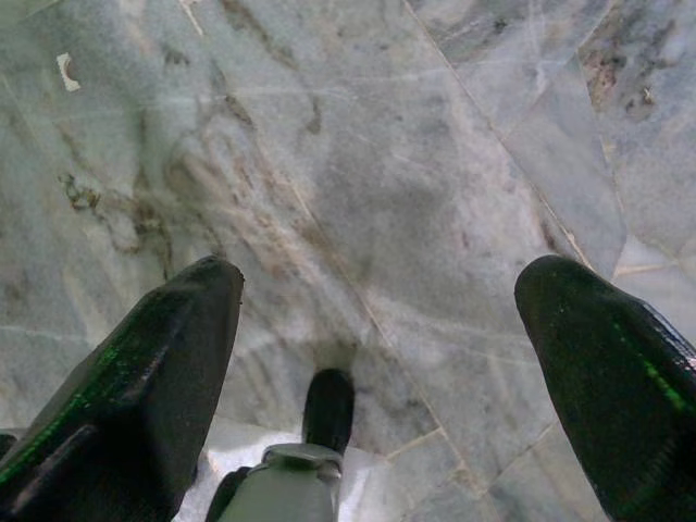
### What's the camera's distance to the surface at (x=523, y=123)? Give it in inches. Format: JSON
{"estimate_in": 26.9}

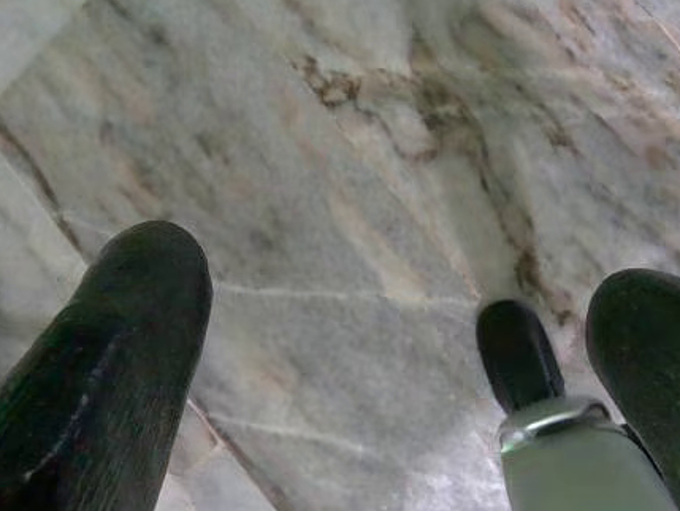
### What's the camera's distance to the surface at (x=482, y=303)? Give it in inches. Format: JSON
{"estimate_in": 25.9}

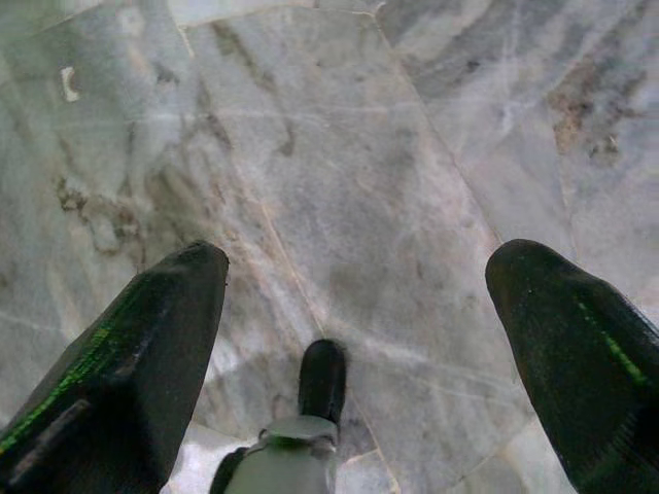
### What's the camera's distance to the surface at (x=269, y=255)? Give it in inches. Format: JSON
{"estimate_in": 26.5}

